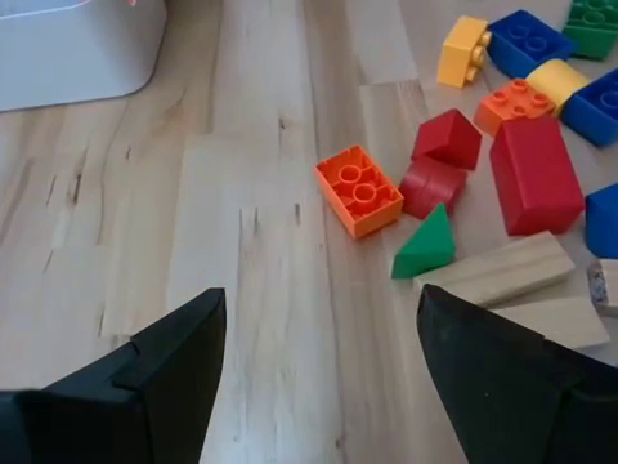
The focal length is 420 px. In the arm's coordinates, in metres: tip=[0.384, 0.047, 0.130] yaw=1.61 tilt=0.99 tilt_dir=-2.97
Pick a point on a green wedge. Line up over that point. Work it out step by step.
Green wedge: at (424, 245)
Spot straight below the gripper: (351, 411)
Error right in the image: about 0.045 m
Error up in the image: about 0.068 m
Image right, in the arm's axes = (cos(yaw), sin(yaw)) = (cos(1.61), sin(1.61)) = (-0.039, 0.999)
Image up, in the arm's axes = (-sin(yaw), cos(yaw)) = (-0.999, -0.039)
Move = error right * image right + error up * image up = 0.045 * (-0.039, 0.999) + 0.068 * (-0.999, -0.039) = (-0.070, 0.042) m
Target = tip + move = (0.384, 0.047) + (-0.070, 0.042) = (0.314, 0.089) m
Distance to move = sqrt((-0.070)^2 + 0.042^2) = 0.082 m
Lined up before the move (within 0.02 m)? 0.082 >= 0.02, so no
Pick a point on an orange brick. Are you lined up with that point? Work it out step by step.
Orange brick: at (357, 190)
Spot straight below the gripper: (351, 411)
Error right in the image: about 0.016 m
Error up in the image: about 0.112 m
Image right, in the arm's axes = (cos(yaw), sin(yaw)) = (cos(1.61), sin(1.61)) = (-0.039, 0.999)
Image up, in the arm's axes = (-sin(yaw), cos(yaw)) = (-0.999, -0.039)
Move = error right * image right + error up * image up = 0.016 * (-0.039, 0.999) + 0.112 * (-0.999, -0.039) = (-0.113, 0.012) m
Target = tip + move = (0.384, 0.047) + (-0.113, 0.012) = (0.271, 0.059) m
Distance to move = sqrt((-0.113)^2 + 0.012^2) = 0.114 m
Lined up (within 0.02 m)? 0.114 >= 0.02, so no
